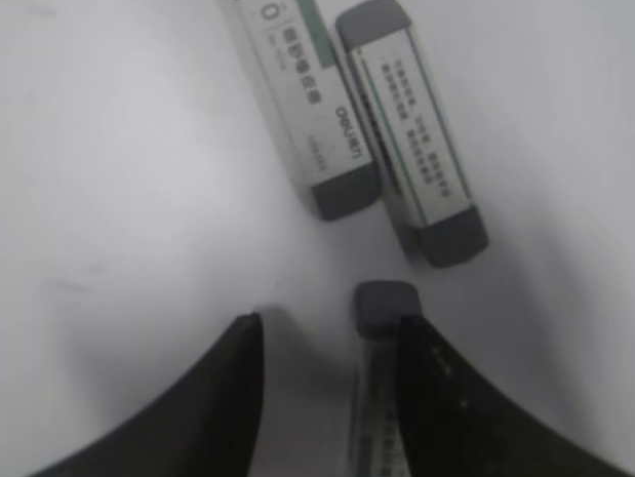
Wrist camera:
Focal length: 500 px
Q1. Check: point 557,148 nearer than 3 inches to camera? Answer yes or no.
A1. no

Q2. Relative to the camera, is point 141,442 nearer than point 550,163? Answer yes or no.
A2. yes

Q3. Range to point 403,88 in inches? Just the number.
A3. 4.5

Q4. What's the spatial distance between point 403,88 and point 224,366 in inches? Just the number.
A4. 2.8

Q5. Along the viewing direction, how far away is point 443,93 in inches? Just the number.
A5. 4.9

